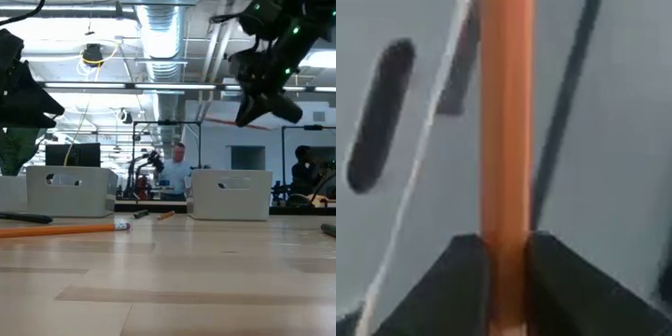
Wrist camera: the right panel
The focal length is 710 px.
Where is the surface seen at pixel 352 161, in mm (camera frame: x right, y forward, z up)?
(-56, 257, 2)

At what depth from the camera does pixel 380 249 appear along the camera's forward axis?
9.21 inches

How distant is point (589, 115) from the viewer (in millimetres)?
2089

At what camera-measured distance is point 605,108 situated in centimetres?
215.1

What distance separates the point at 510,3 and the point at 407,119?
0.500 ft

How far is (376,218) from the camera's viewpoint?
24.0 cm

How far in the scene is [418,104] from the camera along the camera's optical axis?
0.803ft

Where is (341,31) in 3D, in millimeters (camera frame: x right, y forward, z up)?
(-62, 267, 52)

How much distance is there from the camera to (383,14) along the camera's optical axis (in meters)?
0.256

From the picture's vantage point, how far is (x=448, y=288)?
0.086 m

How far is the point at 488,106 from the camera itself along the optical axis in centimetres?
10.2

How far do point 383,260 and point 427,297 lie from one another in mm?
153

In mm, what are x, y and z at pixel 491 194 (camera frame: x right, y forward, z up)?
(-2, 103, -4)

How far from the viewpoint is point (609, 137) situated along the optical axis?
2.199m

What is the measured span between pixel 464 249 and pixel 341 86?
0.176m

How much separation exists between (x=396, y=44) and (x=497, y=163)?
0.166m

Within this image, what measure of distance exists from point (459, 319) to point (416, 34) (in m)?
0.185
